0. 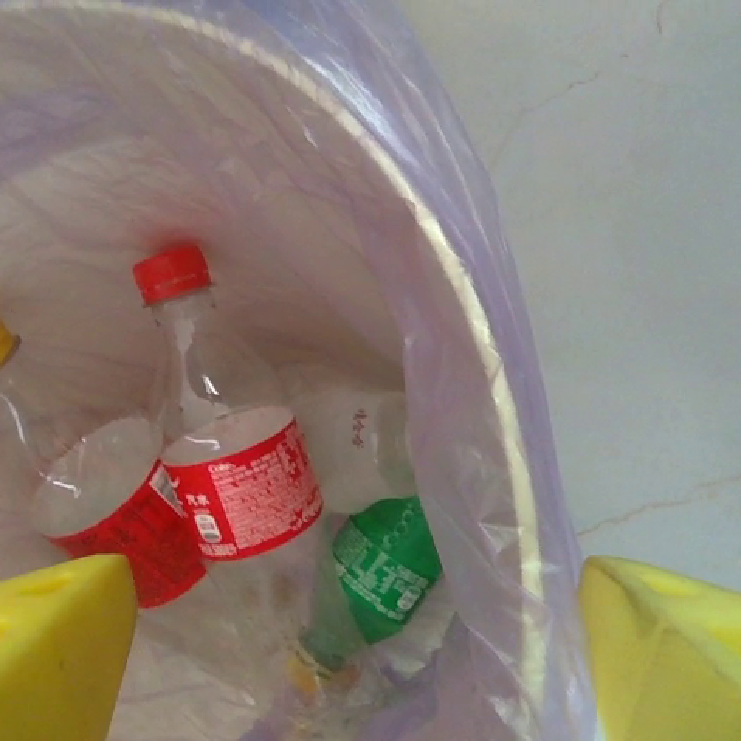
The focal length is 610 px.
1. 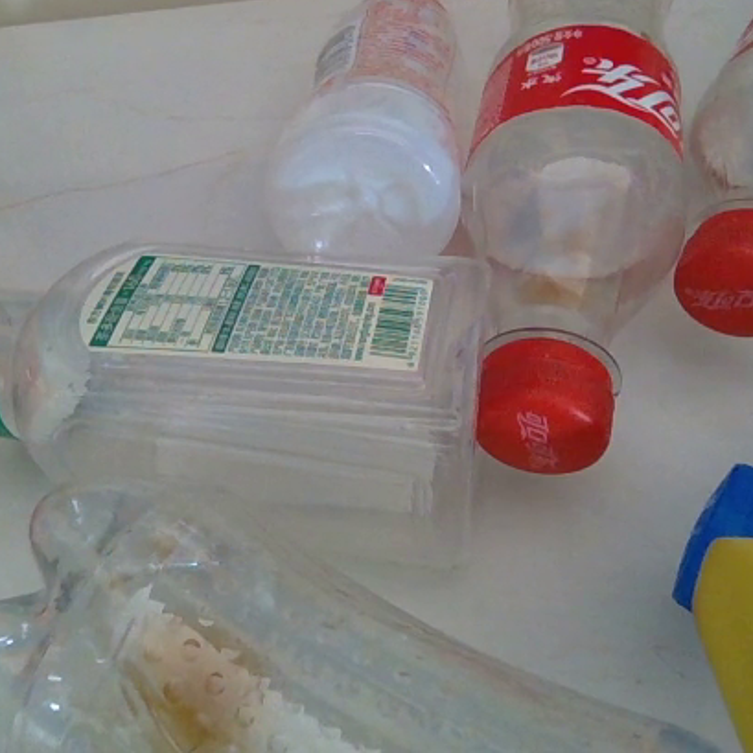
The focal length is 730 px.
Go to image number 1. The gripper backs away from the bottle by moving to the left.
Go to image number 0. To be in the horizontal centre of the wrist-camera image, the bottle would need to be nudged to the right.
